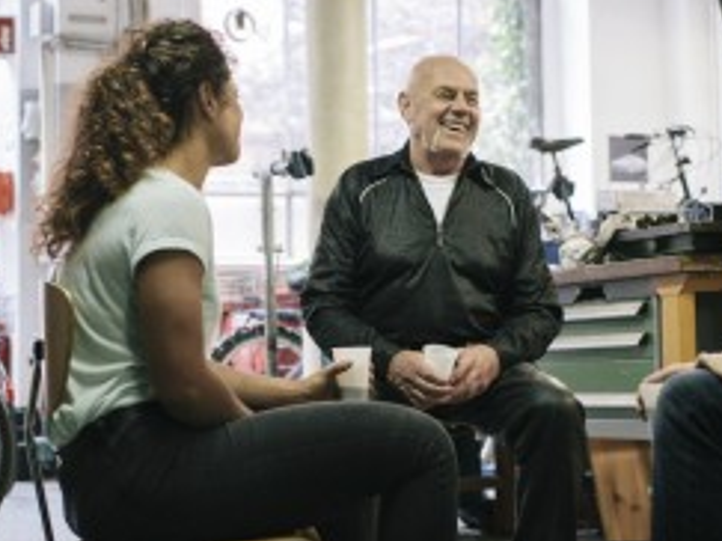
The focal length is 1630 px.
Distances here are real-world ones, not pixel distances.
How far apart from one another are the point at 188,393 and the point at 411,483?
0.36m

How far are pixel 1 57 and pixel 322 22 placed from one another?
4.87 metres

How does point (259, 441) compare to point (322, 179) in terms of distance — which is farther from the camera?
point (322, 179)

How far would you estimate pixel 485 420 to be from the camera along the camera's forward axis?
11.1 ft

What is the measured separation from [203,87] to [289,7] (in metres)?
9.94

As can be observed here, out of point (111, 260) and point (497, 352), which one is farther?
point (497, 352)

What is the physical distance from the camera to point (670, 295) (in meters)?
4.17

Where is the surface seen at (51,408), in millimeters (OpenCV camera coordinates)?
(-433, 194, 2287)

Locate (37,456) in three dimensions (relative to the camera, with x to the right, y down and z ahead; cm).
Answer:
(-56, 32, 281)

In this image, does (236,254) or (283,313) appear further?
(236,254)

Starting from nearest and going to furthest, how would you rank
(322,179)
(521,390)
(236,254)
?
1. (521,390)
2. (322,179)
3. (236,254)

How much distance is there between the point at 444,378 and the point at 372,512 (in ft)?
2.08

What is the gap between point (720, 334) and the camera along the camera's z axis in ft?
13.8

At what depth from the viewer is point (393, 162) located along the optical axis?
11.9ft

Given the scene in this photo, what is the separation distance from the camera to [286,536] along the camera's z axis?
223 centimetres

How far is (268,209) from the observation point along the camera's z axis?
19.7ft

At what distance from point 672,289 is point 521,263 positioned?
2.56 feet

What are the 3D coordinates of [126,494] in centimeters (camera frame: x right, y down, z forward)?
(-32, 30, 220)

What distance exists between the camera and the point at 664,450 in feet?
7.32

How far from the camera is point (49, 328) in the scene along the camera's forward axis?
2245 mm

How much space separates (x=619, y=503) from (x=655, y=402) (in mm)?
2876

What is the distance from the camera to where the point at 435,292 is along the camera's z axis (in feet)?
11.4

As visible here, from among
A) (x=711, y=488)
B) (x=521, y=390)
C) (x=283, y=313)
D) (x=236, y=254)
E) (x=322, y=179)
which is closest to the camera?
(x=711, y=488)
